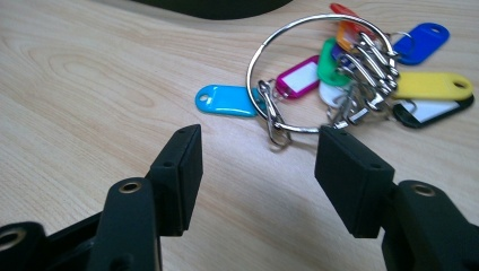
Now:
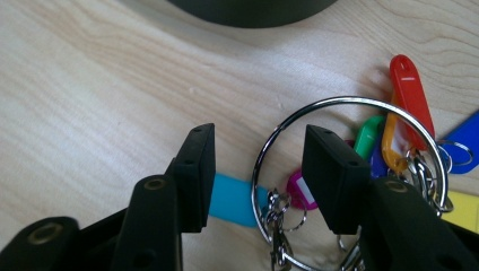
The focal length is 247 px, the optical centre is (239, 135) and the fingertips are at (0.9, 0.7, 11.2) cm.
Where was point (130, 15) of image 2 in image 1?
[168, 24]
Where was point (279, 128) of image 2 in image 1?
[263, 44]
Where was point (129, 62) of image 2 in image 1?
[166, 43]
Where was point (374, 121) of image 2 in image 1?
[331, 39]
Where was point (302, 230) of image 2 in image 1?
[294, 113]
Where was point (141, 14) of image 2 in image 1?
[175, 23]
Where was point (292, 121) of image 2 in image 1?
[272, 38]
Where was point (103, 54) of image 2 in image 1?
[151, 42]
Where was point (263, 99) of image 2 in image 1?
[252, 47]
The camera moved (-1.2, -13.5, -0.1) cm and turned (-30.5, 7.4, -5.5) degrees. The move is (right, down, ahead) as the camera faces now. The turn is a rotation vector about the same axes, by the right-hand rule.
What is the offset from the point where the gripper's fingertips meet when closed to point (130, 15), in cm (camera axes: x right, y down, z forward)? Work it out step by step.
In image 1: (168, 24)
Lens distortion: small
With the camera's turn undone = (168, 24) rotated by (30.5, -7.4, 5.5) degrees = (102, -249)
Disparity in y = -249 - 15 = -264 px
Pixels from centre = -249 - 135 = -384 px
Depth = (focal length × move down - pixels from centre × move ahead) / disparity = (247 × (-13.5) - (-384) × (-0.1)) / (-264) = (-3334.5 - 38.4) / (-264) = -3372.9 / (-264) = 12.8 cm
Right of the camera = (x - centre x) × depth / focal length = (130 - 239) × 12.8 / 247 = -5.6 cm
Down from the camera = (y - centre y) × depth / focal length = (15 - 135) × 12.8 / 247 = -6.2 cm
Offset = (right, down, depth) - fingertips = (-5.6, -6.2, 12.8) - (0.9, 0.7, 11.2) = (-6.5, -6.9, 1.6) cm
Between the fingers? no
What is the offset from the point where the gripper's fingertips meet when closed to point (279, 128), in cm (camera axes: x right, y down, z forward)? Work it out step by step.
In image 1: (263, 44)
Lens distortion: small
With the camera's turn undone = (263, 44) rotated by (30.5, -7.4, 5.5) degrees = (255, -162)
Disparity in y = -162 - 128 = -290 px
Pixels from centre = -162 - 135 = -297 px
Depth = (focal length × move down - pixels from centre × move ahead) / disparity = (247 × (-13.5) - (-297) × (-0.1)) / (-290) = (-3334.5 - 29.7) / (-290) = -3364.2 / (-290) = 11.6 cm
Right of the camera = (x - centre x) × depth / focal length = (279 - 239) × 11.6 / 247 = 1.9 cm
Down from the camera = (y - centre y) × depth / focal length = (128 - 135) × 11.6 / 247 = -0.3 cm
Offset = (right, down, depth) - fingertips = (1.9, -0.3, 11.6) - (0.9, 0.7, 11.2) = (1.0, -1.0, 0.4) cm
Between the fingers? maybe
